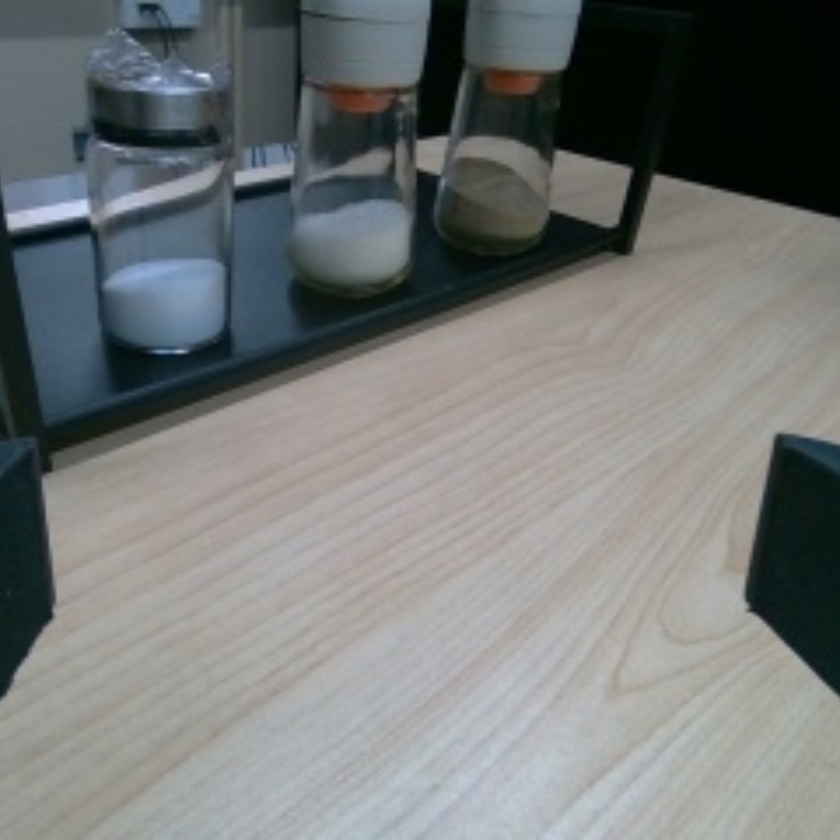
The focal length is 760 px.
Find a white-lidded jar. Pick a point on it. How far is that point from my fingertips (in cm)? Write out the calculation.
Where the fingertips would meet: pixel (379, 471), depth: about 11.4 cm
White-lidded jar: pixel (362, 36), depth: about 33.4 cm
Forward = object depth - fingertip depth = 33.4 - 11.4 = 22.0 cm
Right of the fingertips: about 1.1 cm
Down from the fingertips: about -17.7 cm
Distance = sqrt(forward^2 + right^2 + down^2) = sqrt(22.0^2 + 1.1^2 + (-17.7)^2) = 28.3 cm
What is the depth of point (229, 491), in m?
0.270
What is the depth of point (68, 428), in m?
0.282
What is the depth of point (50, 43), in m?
1.435
